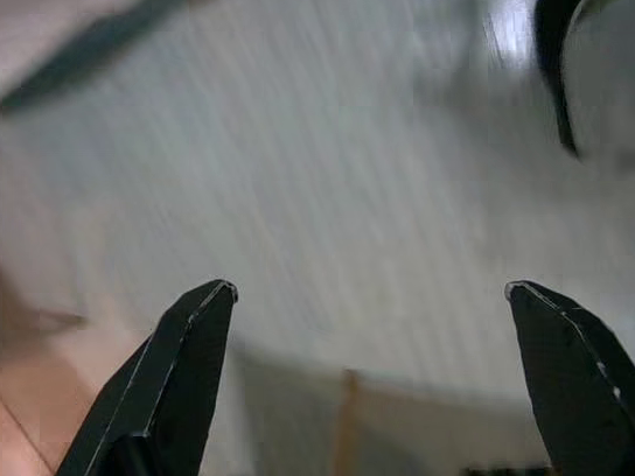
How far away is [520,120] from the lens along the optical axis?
0.557m

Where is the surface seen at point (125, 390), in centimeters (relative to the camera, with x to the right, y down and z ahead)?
(-2.9, 2.3, 7.3)

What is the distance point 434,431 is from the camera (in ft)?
2.728

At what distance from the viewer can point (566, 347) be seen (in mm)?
84

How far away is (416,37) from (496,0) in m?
0.098

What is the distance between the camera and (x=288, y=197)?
74.2cm

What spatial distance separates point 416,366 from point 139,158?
0.585m

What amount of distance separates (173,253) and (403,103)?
0.516 m

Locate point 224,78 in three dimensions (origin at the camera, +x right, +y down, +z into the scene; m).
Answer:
(-0.132, -0.228, 0.686)

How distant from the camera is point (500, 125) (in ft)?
1.867

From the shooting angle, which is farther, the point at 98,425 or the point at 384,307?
the point at 384,307

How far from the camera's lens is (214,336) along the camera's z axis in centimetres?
9.5

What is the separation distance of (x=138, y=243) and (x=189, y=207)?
163mm

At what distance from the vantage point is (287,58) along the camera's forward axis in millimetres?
638

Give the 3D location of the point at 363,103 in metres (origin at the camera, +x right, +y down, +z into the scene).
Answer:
(0.061, -0.178, 0.625)

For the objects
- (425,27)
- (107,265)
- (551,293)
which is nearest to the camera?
(551,293)

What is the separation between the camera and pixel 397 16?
0.567 metres

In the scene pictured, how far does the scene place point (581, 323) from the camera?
82 mm

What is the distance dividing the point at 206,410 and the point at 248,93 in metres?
0.647

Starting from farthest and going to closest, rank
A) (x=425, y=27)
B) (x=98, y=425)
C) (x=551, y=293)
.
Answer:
(x=425, y=27), (x=551, y=293), (x=98, y=425)

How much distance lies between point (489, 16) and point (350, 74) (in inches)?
7.04

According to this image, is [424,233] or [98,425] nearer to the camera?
[98,425]
